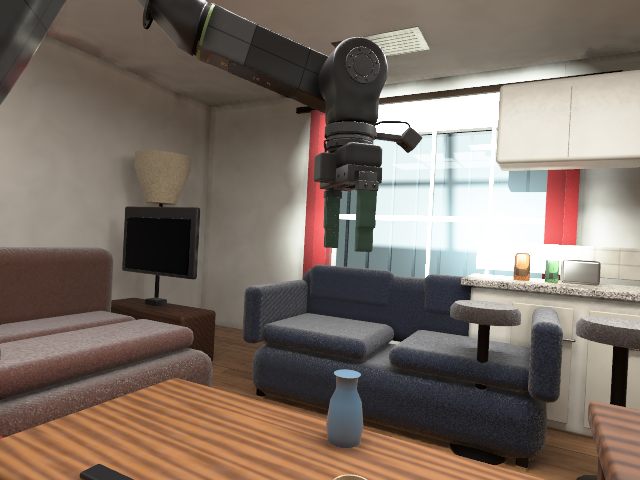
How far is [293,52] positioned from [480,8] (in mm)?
2736

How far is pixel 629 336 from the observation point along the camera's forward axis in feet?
5.776

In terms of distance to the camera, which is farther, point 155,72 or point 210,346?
point 155,72

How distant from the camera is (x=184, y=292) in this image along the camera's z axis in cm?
496.1

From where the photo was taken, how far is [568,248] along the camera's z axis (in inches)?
120.03

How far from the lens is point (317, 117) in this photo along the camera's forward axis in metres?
4.334

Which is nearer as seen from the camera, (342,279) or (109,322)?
(109,322)

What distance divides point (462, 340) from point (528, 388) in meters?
0.629

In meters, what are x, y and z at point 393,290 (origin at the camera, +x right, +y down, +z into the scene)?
(0.548, 0.376, 3.115)

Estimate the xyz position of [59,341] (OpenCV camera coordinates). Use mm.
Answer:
(-1375, 536, 2206)

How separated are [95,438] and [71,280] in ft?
6.199

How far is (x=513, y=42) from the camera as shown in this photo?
3.177 m

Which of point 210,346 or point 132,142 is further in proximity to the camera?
point 132,142

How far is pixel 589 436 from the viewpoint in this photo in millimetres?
2494

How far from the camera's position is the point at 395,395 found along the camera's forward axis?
7.895 ft

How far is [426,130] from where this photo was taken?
3958 mm

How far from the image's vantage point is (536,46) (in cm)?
322.0

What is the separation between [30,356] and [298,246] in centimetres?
290.7

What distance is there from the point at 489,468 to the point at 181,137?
4528 mm

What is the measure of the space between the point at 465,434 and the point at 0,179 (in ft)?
12.154

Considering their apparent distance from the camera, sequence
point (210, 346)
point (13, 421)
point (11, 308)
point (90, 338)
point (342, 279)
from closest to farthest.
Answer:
point (13, 421) → point (90, 338) → point (11, 308) → point (342, 279) → point (210, 346)

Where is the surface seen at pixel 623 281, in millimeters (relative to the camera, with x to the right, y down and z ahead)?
(2344, 321, 3228)

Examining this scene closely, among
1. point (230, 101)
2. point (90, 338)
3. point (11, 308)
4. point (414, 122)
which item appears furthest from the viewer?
point (230, 101)
